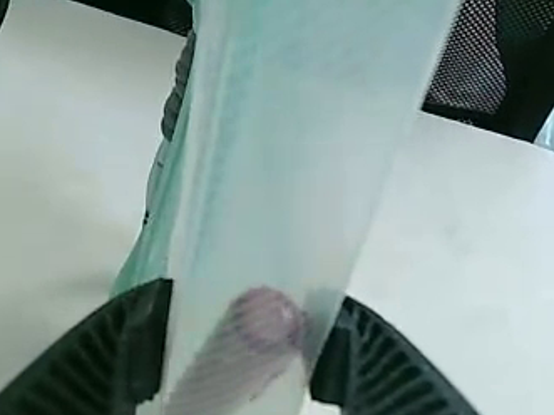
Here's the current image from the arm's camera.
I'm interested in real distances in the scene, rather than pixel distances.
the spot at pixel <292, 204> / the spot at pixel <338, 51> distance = 2.5 cm
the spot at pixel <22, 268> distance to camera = 28.7 cm
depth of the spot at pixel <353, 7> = 9.2 cm
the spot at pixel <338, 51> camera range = 9.6 cm
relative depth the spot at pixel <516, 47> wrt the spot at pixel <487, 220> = 24.2 cm
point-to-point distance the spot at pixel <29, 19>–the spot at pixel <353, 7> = 37.3 cm
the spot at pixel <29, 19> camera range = 42.4 cm
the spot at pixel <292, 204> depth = 11.1 cm
